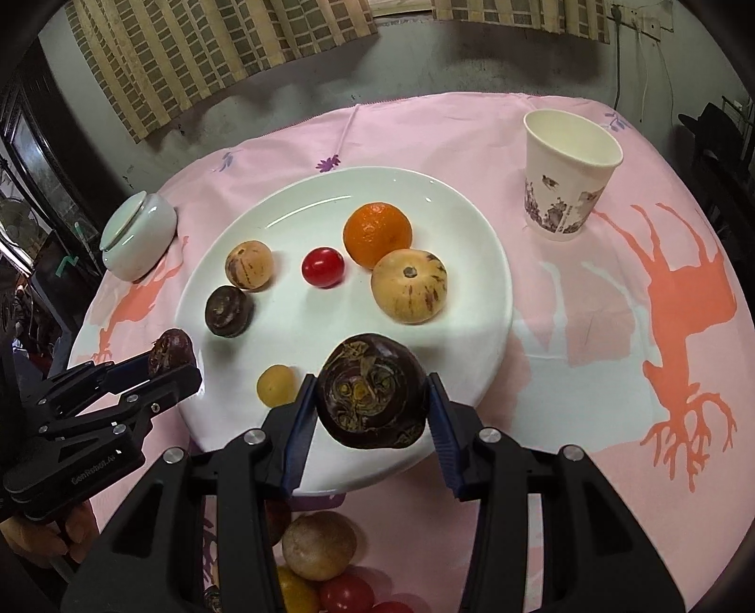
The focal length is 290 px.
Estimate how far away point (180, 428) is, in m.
0.192
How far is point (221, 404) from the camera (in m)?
0.184
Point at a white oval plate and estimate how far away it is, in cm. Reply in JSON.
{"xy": [300, 322], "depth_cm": 20.9}
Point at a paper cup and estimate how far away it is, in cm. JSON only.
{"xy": [572, 156], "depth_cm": 11.9}
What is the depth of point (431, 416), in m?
0.103
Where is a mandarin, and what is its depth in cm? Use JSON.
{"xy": [376, 228], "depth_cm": 18.1}
